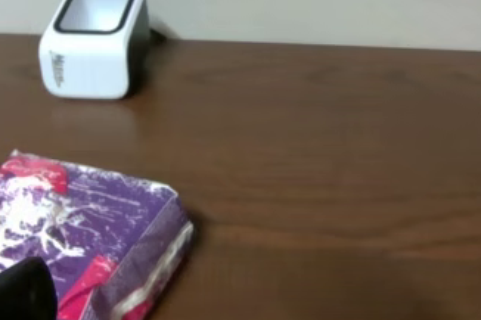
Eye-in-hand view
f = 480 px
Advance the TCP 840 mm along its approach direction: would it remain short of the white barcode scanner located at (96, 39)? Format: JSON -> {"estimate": false}
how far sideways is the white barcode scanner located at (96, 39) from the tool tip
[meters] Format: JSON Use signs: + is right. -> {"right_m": -0.183}
